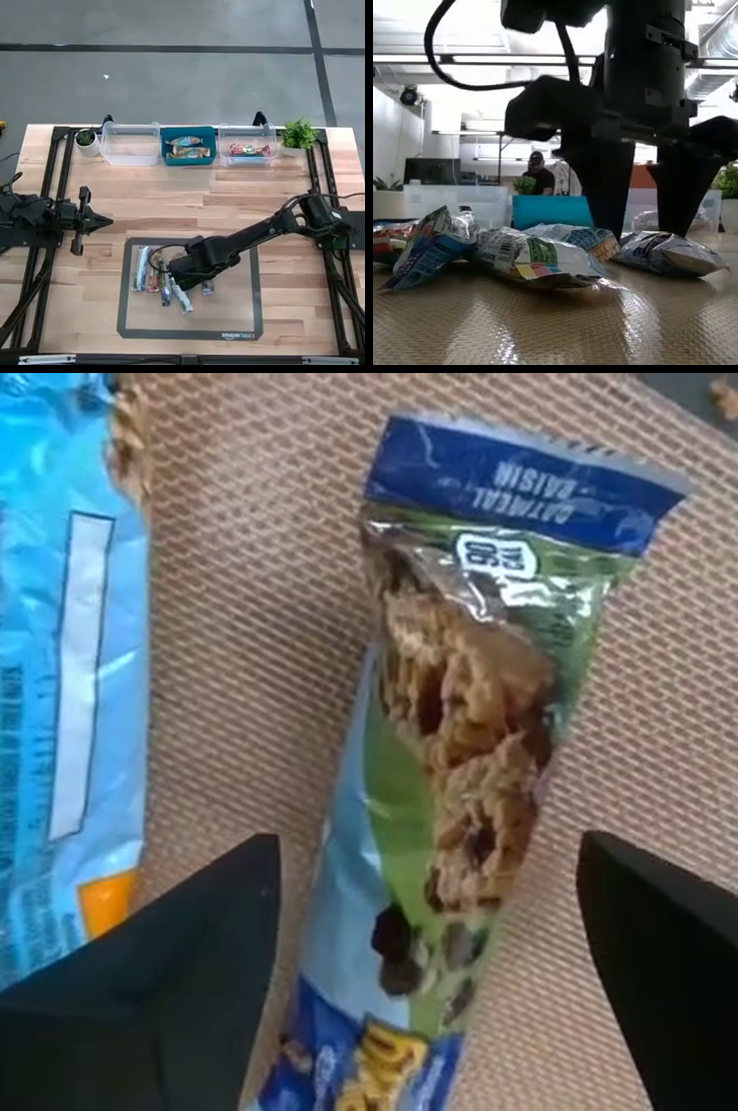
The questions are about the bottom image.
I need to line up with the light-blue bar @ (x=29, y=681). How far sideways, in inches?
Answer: Should be 2.1 in to the left.
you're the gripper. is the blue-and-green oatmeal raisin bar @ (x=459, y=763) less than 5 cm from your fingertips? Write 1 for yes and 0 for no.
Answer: 1
